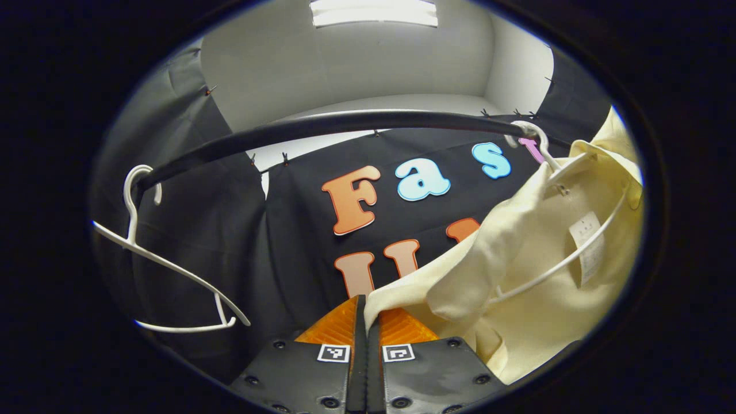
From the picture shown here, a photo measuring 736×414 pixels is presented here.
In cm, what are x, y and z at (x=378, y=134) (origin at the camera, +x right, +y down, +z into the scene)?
(6.0, -46.0, 93.4)

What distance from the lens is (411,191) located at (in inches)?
29.38

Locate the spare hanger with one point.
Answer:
[170,265]

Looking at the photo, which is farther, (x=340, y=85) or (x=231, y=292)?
(x=340, y=85)

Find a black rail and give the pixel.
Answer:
(322, 123)

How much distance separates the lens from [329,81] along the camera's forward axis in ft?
4.379

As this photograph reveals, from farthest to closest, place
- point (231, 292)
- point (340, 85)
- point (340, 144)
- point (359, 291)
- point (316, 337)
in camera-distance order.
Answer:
1. point (340, 85)
2. point (340, 144)
3. point (359, 291)
4. point (231, 292)
5. point (316, 337)

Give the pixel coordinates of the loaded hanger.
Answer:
(552, 253)

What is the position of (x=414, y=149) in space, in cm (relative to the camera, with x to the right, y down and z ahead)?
(22.6, -32.8, 83.1)

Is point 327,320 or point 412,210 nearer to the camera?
point 327,320

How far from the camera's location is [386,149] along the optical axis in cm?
87.7

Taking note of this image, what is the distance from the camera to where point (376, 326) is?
0.291 feet

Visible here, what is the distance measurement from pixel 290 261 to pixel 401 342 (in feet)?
2.494

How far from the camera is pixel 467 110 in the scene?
1.549 meters

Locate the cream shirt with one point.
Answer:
(535, 287)

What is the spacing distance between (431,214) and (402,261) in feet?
0.777

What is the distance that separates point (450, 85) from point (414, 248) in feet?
7.440

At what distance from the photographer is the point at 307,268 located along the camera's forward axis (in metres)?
0.720

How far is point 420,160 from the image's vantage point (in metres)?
0.778

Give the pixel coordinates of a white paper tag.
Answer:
[590,262]

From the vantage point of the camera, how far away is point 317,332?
0.258ft

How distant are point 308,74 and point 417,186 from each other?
1537 millimetres
